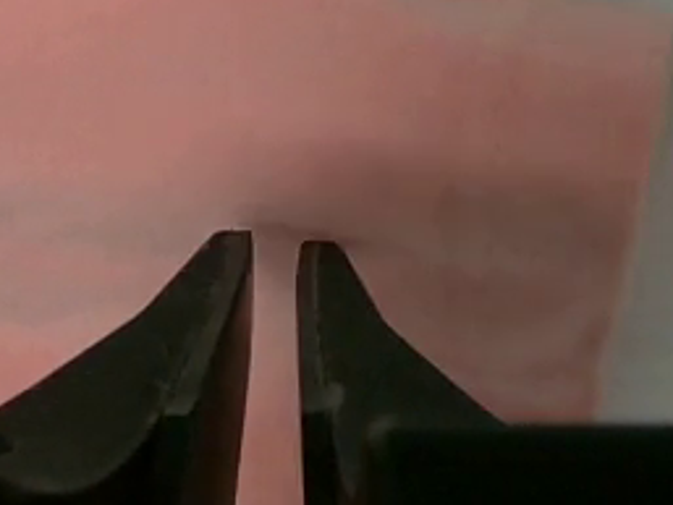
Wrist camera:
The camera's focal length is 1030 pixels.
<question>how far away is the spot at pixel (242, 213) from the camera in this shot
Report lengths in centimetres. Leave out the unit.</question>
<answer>18.5</answer>
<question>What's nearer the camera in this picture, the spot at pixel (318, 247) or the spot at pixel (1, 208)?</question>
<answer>spot at pixel (318, 247)</answer>
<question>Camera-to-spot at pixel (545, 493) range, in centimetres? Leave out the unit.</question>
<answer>3.4</answer>
